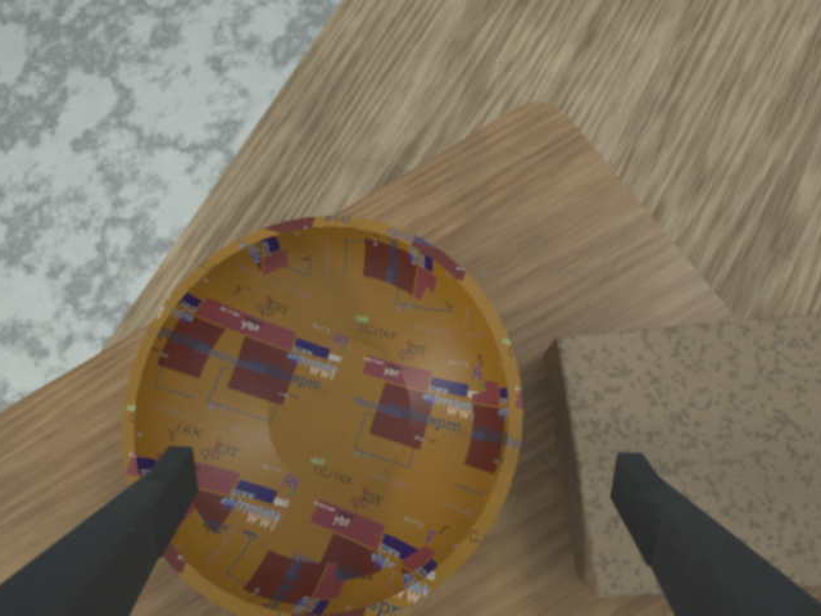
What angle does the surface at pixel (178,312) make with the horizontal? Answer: roughly 78 deg
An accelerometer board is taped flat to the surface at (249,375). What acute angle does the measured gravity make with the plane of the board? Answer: roughly 58 deg
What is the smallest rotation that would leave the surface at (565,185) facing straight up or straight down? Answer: roughly 0 deg
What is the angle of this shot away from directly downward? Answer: roughly 16 deg
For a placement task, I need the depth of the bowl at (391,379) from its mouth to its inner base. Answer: roughly 3.5 cm
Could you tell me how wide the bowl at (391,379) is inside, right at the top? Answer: roughly 12.0 cm
